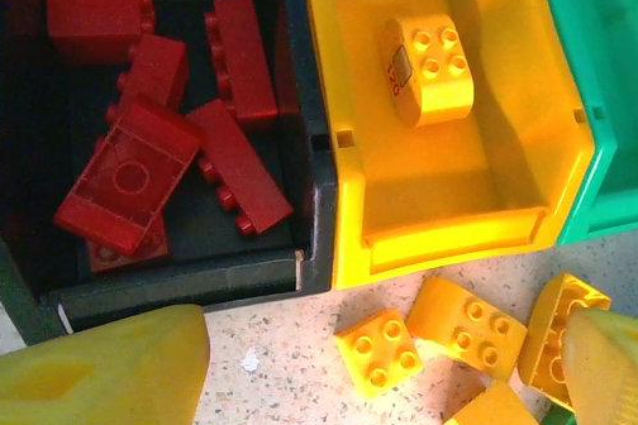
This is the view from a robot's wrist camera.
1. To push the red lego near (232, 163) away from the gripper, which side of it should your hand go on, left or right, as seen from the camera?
right
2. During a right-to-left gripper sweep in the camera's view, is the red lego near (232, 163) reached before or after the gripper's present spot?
after
